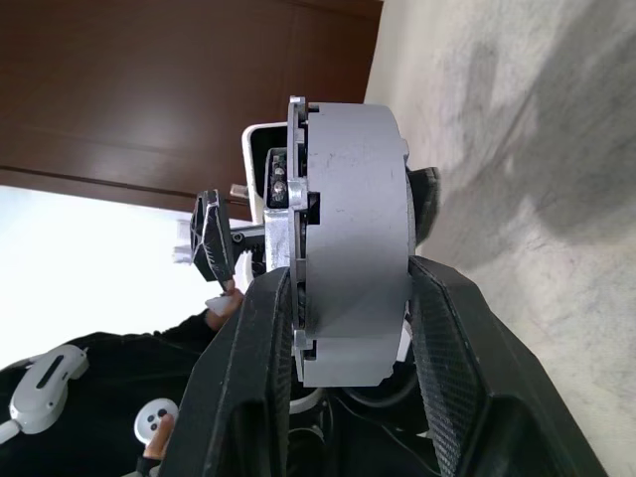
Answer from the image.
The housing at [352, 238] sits 3.7 inches from the camera.
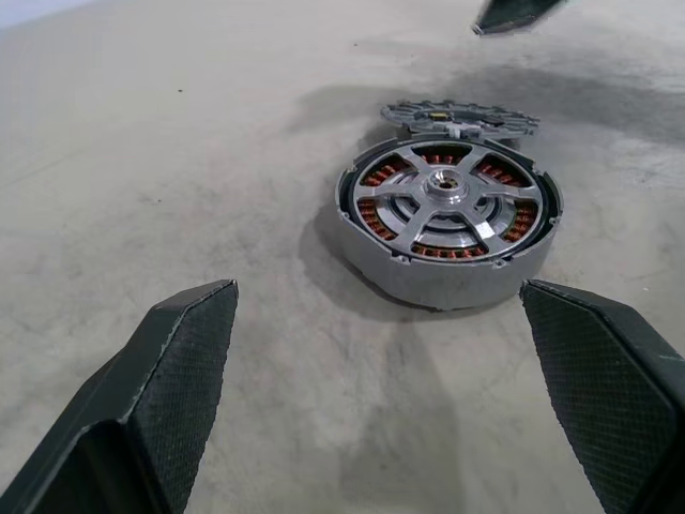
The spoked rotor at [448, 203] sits 5.9 inches from the camera.
